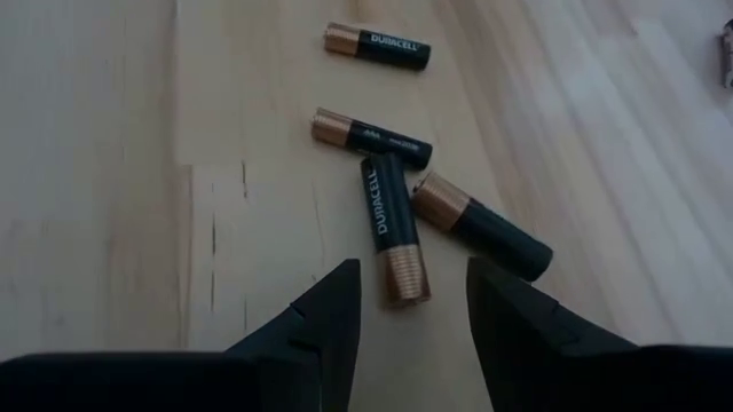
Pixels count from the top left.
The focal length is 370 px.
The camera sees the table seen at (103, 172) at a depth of 11 centimetres.
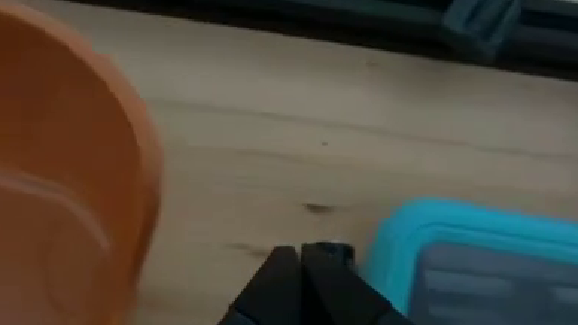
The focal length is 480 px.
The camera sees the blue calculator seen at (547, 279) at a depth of 14 centimetres.
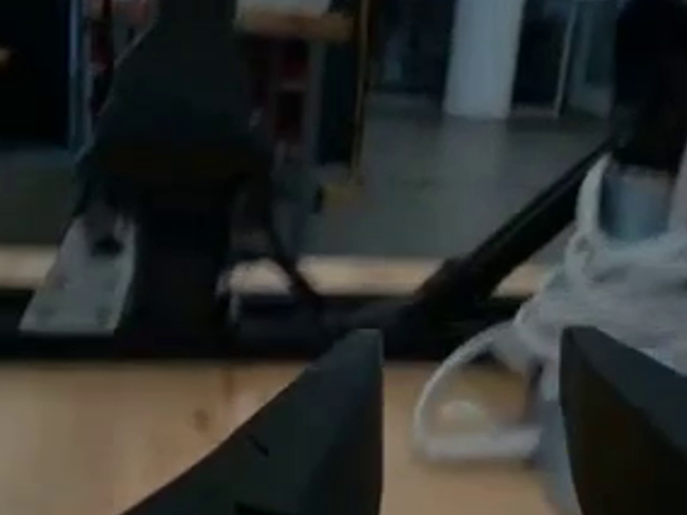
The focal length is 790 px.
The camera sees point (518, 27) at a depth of 483 centimetres.
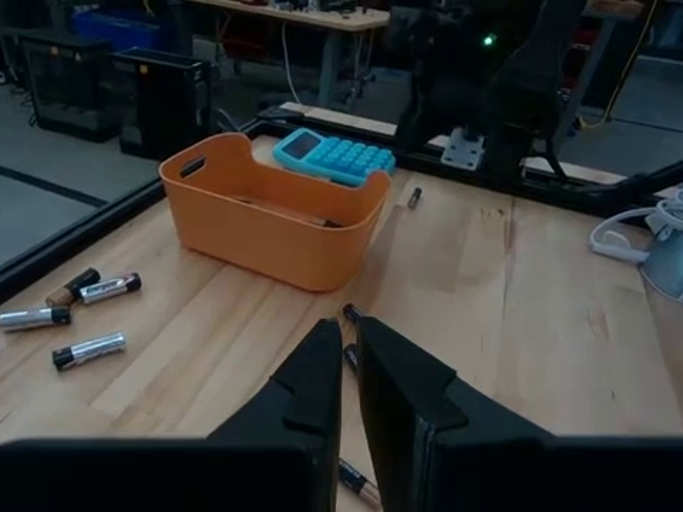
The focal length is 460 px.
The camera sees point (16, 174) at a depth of 218 centimetres.
